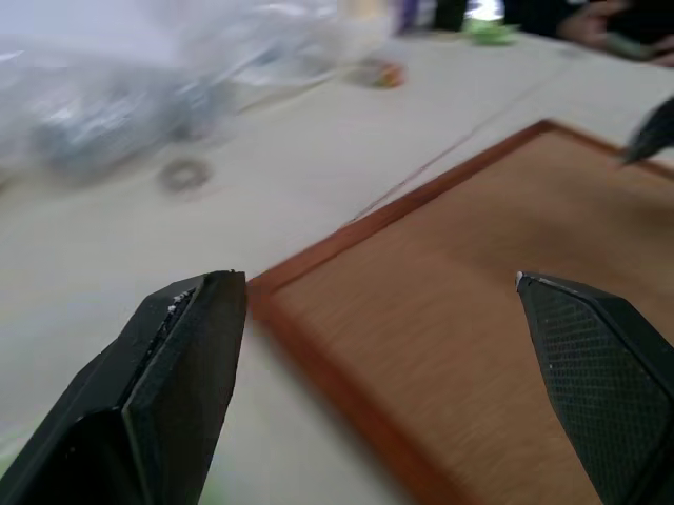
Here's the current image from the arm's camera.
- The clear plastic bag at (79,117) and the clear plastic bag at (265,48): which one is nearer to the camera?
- The clear plastic bag at (79,117) is closer to the camera.
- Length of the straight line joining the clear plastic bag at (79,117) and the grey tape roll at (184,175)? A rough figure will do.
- I get 0.10m.
